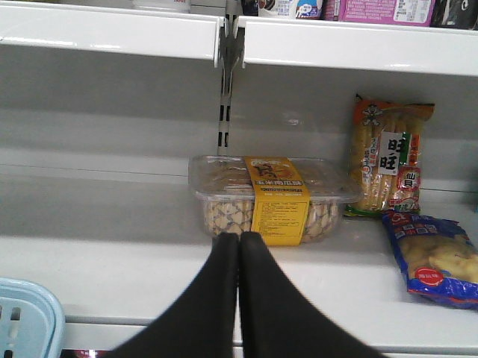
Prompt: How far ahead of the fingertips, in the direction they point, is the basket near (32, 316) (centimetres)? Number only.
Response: 16.8

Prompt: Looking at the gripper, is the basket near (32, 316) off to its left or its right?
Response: left

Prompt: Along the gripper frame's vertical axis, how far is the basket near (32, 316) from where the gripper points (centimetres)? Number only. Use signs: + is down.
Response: 18.0

